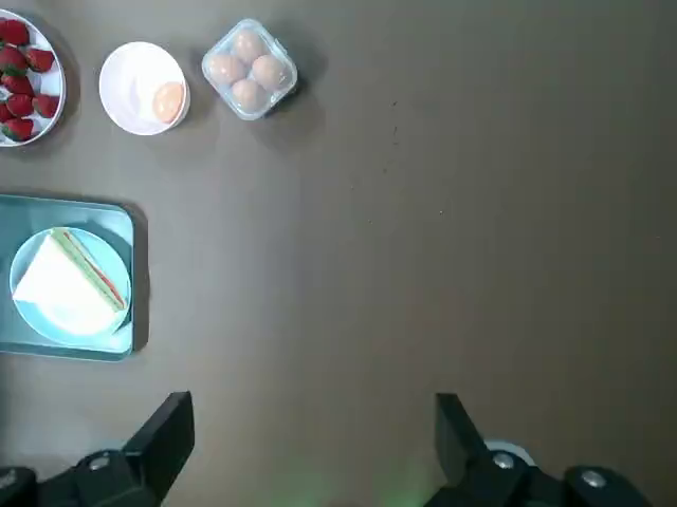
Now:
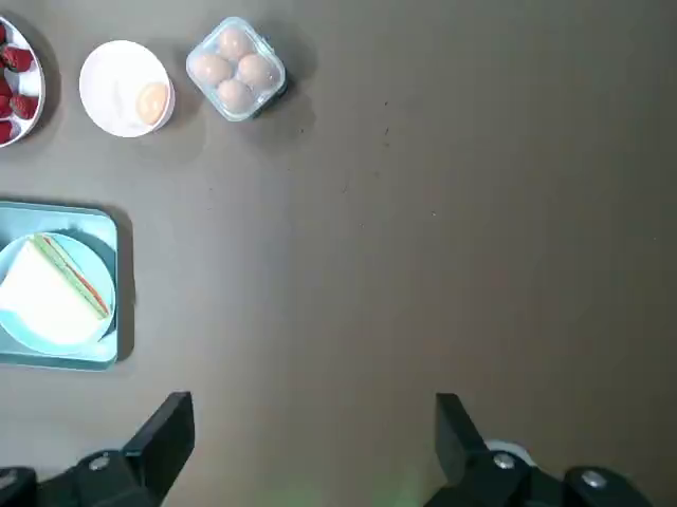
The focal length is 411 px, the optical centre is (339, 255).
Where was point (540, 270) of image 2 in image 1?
[545, 268]
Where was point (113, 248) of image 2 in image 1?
[130, 243]
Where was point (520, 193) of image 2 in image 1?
[527, 192]
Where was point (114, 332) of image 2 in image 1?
[129, 324]
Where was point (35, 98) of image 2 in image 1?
[56, 98]
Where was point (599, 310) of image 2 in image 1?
[603, 307]
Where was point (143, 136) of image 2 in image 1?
[159, 134]
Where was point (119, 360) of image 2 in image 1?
[133, 352]
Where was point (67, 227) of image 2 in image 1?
[85, 222]
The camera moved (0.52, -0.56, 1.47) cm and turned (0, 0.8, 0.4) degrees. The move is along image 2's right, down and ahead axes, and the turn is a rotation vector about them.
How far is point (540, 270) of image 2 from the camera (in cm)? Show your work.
Match in image 1: (545, 268)
Lens distortion: small
Without the rotation = (545, 268) rotated by (0, -0.8, -0.4) degrees = (538, 267)
Parallax in y = 267 − 270 = -3 px, too small to triangulate
Estimated depth ≈ 59.9 cm
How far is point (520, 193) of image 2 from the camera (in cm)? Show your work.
Match in image 1: (527, 192)
Lens distortion: small
Without the rotation = (527, 192) rotated by (0, -0.8, -0.4) degrees = (520, 191)
Parallax in y = 191 − 193 = -2 px, too small to triangulate
Estimated depth ≈ 58.1 cm
